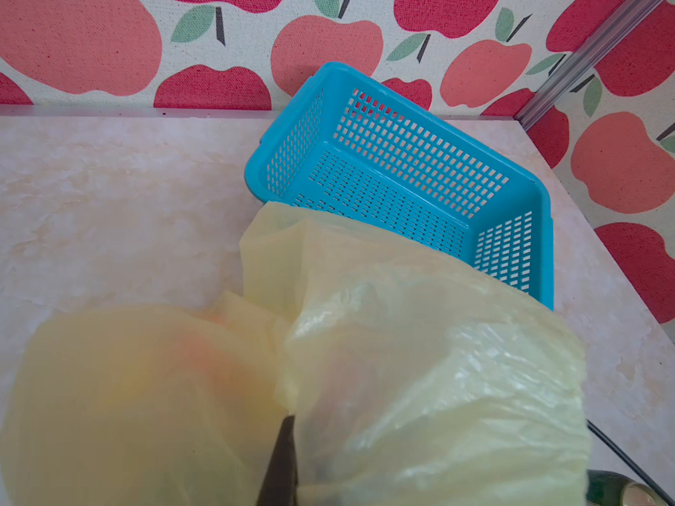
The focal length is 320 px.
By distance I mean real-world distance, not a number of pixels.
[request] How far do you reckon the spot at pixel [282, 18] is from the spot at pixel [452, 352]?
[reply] approx. 19.1 inches
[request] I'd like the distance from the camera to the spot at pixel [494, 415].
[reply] approx. 3.0 inches
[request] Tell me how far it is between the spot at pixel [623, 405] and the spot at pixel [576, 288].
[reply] approx. 6.4 inches
